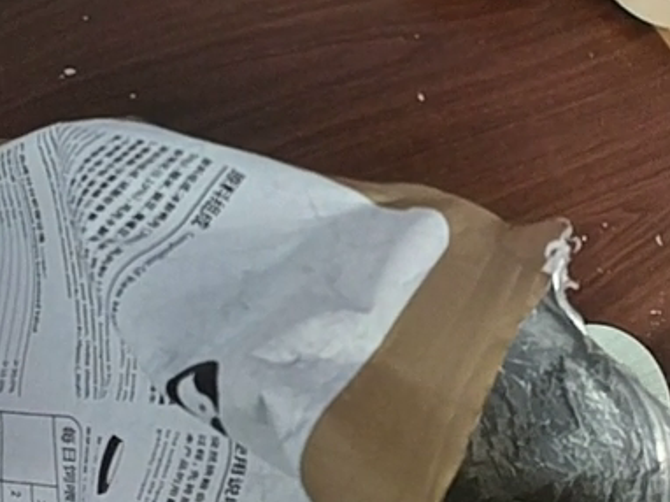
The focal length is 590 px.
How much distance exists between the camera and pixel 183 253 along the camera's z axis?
0.125 meters

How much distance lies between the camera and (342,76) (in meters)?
0.400

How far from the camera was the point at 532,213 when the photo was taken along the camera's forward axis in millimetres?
387

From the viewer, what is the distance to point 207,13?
40.4 cm

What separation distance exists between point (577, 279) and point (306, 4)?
28.0 centimetres

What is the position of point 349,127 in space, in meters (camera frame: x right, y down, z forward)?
(0.010, -0.083, 0.390)

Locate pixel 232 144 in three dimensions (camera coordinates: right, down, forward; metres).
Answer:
(-0.067, -0.069, 0.378)

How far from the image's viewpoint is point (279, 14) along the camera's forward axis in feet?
1.343

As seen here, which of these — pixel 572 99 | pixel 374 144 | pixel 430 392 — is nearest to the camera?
pixel 430 392

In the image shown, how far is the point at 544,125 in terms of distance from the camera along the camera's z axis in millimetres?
408

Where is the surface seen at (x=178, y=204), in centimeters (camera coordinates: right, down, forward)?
(-3.5, -1.0, 12.9)

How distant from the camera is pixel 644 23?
453mm

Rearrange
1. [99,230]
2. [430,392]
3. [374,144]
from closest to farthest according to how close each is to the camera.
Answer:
[430,392], [99,230], [374,144]

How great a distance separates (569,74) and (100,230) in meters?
0.401

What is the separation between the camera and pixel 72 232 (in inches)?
5.18

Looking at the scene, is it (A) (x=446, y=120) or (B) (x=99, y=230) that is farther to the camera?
(A) (x=446, y=120)

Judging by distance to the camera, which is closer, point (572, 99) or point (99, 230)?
point (99, 230)

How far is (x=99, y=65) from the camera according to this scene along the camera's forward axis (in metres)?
0.384

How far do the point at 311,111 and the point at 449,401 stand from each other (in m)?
0.339

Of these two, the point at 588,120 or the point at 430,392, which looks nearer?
the point at 430,392

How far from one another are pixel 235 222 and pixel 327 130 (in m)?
0.274

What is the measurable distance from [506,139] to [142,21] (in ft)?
0.911
